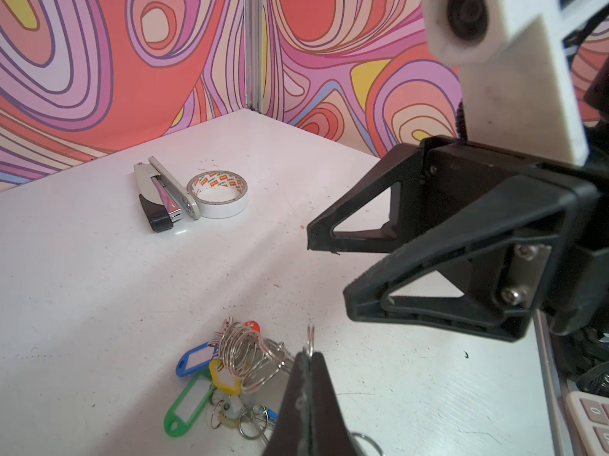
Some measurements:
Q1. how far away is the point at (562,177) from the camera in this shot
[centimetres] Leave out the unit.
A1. 9.0

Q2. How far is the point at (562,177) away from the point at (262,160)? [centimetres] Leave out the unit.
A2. 48.7

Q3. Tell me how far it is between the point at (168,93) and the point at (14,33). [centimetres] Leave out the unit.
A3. 23.3

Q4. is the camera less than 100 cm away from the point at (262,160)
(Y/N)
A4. Y

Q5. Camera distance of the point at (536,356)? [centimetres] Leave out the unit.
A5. 28.7

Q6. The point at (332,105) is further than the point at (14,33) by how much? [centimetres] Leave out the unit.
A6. 32.0

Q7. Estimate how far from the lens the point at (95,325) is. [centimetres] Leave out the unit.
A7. 25.6

